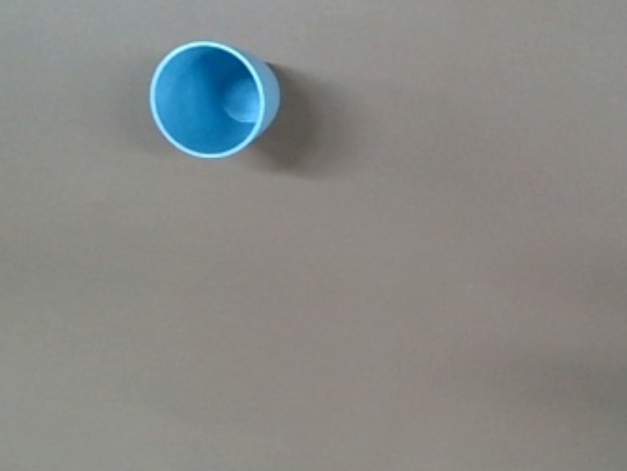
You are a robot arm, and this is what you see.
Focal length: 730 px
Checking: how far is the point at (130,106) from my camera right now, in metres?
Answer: Roughly 0.618 metres.
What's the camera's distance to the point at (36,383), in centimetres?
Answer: 69.6 centimetres, roughly.
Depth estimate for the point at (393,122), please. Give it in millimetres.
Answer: 581 millimetres, roughly.
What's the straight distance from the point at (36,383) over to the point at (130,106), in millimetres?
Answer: That's roughly 275 millimetres.
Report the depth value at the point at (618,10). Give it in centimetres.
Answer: That's 52.9 centimetres.
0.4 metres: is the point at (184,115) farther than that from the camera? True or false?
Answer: True.
